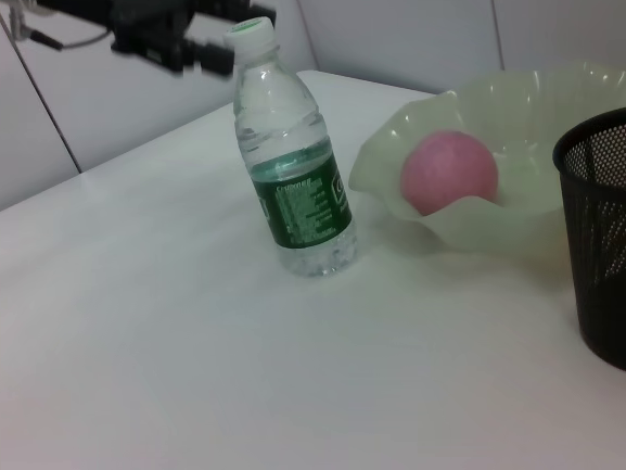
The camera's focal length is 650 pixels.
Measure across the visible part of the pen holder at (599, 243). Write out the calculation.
Physical span ≈ 11.3 cm
Edges: (589, 119), (589, 346)
Span in pixels = 346 - 119 = 227 px
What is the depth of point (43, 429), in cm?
41.1
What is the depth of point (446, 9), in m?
0.64
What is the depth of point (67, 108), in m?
0.85
